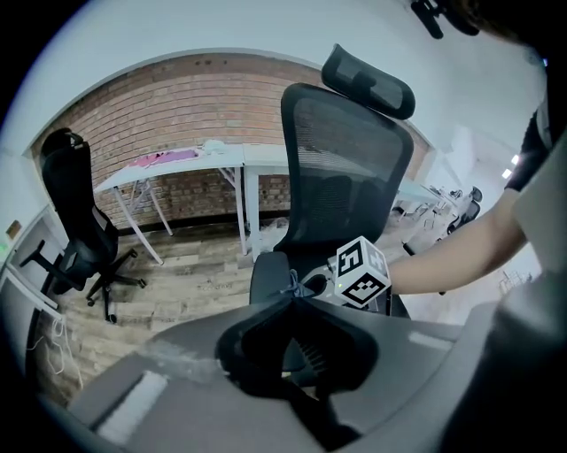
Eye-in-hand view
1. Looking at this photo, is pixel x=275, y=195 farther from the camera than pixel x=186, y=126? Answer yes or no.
yes
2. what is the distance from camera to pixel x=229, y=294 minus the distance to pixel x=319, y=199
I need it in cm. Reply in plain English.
Around 39 cm, I think.
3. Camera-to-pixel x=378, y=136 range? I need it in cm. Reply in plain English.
I'd estimate 32 cm.
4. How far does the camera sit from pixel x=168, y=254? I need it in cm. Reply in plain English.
Roughly 90 cm from the viewpoint.
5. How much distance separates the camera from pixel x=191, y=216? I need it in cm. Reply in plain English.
It's roughly 113 cm from the lens.
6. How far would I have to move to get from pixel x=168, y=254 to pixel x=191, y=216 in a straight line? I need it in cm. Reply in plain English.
Roughly 42 cm in a straight line.
